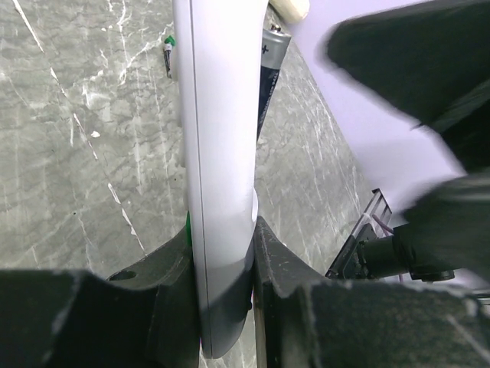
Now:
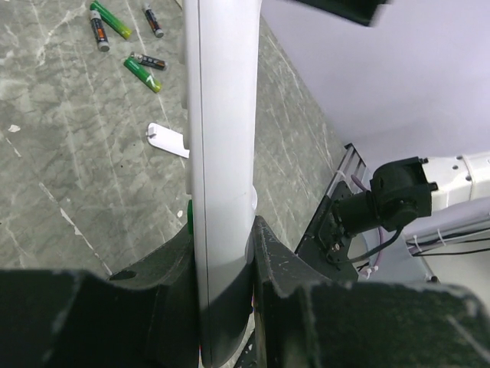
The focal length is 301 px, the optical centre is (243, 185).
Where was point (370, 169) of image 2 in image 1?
[395, 215]
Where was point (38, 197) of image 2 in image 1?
[106, 195]
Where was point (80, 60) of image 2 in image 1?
[152, 84]
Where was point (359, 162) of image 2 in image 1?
[385, 208]
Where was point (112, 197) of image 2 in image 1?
[165, 206]
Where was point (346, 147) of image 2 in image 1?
[373, 192]
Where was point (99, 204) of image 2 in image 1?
[153, 210]
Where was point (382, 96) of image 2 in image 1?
[413, 147]
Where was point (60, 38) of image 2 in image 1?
[138, 64]
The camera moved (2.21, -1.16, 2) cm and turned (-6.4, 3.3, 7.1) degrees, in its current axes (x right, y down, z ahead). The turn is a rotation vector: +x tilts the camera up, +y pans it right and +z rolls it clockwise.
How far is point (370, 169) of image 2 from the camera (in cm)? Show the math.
In image 1: (395, 215)
Lens distortion: small
Corrected for the turn = (395, 215) rotated by (6.4, -3.3, -7.1) degrees = (374, 164)
Disparity in y = 164 - 169 = -5 px, too small to triangulate
Depth: about 75.2 cm
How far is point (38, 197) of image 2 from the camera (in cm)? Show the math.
In image 1: (106, 195)
Lens distortion: small
Corrected for the turn = (106, 195) rotated by (6.4, -3.3, -7.1) degrees = (85, 180)
Disparity in x = 85 - 38 = 47 px
Pixels from centre = 85 - 243 = -158 px
Depth = (focal length * move right - pixels from centre * move ahead) / disparity = (301 * 2.21 - (-158) * 2) / 47 = (665.21 - (-316)) / 47 = 981.21 / 47 = 20.9 cm
